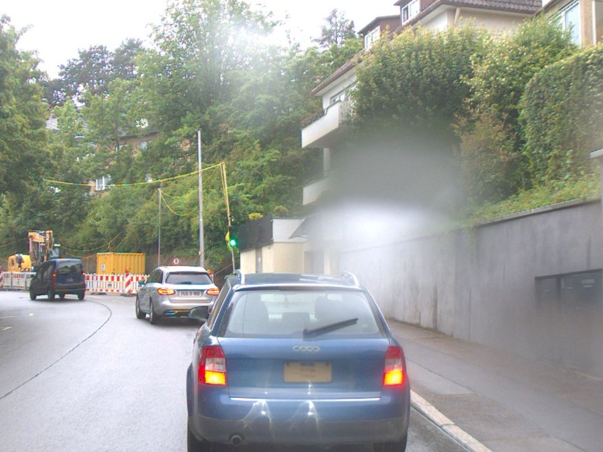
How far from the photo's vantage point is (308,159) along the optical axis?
165 ft

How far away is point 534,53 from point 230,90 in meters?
46.5

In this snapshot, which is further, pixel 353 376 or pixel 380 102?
pixel 380 102

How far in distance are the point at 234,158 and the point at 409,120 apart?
31948 mm

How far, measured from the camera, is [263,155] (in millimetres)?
51894

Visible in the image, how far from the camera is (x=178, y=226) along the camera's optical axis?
171 feet

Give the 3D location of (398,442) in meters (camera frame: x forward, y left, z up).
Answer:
(6.06, -0.68, -1.43)

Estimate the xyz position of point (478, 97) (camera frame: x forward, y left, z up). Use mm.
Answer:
(18457, -3667, 2536)

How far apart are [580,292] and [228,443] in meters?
6.74

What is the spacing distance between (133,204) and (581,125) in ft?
156

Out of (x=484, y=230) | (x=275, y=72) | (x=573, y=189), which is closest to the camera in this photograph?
(x=573, y=189)

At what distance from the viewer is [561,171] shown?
564 inches

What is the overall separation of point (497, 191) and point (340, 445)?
12.3 m

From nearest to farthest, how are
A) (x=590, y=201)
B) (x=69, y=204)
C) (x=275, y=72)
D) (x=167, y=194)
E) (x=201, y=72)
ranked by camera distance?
(x=590, y=201)
(x=275, y=72)
(x=167, y=194)
(x=201, y=72)
(x=69, y=204)

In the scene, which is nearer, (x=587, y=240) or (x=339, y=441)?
(x=339, y=441)

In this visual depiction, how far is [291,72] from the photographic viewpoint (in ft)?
171

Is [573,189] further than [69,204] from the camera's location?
No

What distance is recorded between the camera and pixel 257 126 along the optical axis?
2077 inches

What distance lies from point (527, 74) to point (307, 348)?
1324cm

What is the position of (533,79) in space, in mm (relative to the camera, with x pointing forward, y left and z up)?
(17799, -4653, 2777)

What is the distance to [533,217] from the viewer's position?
42.9 feet

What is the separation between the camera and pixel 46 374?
11.9 metres

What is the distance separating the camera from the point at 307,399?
233 inches
